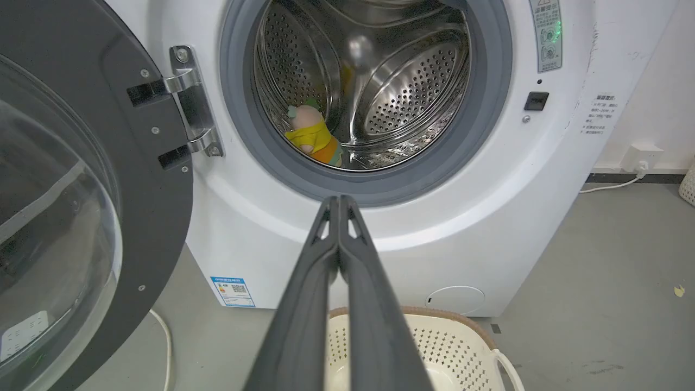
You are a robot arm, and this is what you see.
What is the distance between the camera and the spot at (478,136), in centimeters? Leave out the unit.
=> 33.8
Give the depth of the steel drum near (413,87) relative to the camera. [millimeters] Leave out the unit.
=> 667
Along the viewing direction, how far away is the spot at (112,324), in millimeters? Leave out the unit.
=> 298
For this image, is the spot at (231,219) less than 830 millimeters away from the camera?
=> Yes.
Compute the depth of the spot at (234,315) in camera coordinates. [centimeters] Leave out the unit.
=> 61.2
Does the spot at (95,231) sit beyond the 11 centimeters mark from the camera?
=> Yes.
